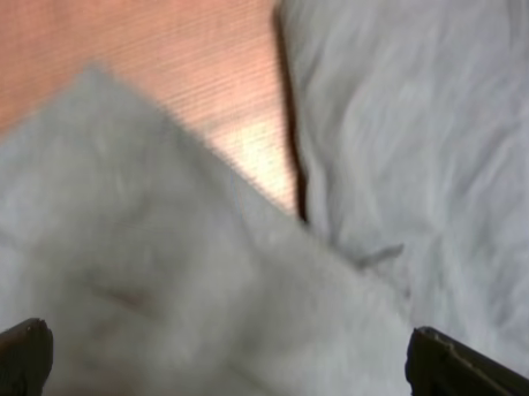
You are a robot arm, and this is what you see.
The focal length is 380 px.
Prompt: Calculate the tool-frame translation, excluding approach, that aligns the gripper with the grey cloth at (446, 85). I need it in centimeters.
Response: 14.3 centimeters to the right, 3.7 centimeters up

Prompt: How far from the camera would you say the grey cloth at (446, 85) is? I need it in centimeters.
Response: 24.6 centimeters

